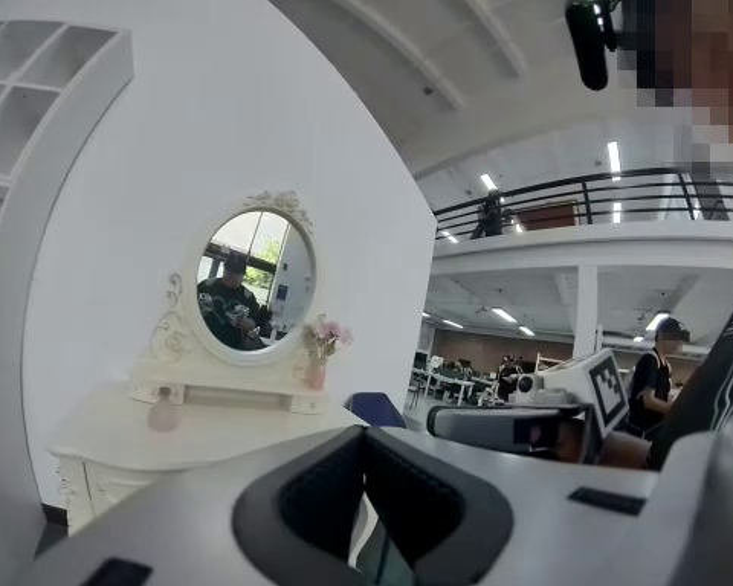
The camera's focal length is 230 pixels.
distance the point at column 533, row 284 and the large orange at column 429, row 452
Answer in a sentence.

I don't see any large orange in this image.

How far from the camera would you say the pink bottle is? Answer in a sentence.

The depth is 41.5 centimetres.

